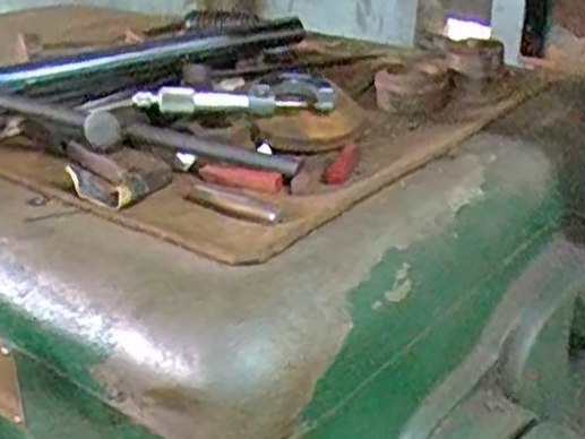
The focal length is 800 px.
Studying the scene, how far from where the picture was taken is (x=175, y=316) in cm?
36.8

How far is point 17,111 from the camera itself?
558 millimetres

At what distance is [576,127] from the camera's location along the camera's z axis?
0.600m

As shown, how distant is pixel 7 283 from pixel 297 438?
17.3cm

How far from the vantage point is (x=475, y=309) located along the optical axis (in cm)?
48.5

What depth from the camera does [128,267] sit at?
0.401m

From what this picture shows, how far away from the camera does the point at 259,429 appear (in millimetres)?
350

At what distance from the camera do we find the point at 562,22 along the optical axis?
1060 mm

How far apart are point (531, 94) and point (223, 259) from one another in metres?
0.344

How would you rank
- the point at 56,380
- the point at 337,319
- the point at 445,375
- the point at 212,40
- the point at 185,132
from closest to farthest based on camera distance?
the point at 337,319
the point at 56,380
the point at 445,375
the point at 185,132
the point at 212,40

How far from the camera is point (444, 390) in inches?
18.38

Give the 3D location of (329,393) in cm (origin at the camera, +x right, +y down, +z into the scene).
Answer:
(1.7, 8.1, 37.5)

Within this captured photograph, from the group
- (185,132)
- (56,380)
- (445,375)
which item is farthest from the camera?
(185,132)

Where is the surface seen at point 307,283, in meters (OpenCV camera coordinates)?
(0.007, 0.031, 0.392)

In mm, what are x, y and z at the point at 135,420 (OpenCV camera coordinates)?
(-73, 94, 374)

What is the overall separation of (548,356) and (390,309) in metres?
0.198

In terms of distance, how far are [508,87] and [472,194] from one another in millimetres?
196

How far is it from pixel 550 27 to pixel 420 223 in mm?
730

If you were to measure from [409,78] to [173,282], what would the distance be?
1.039ft

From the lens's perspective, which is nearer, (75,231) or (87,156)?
(75,231)

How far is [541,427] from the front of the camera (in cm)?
46.2

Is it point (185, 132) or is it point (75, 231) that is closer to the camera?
point (75, 231)
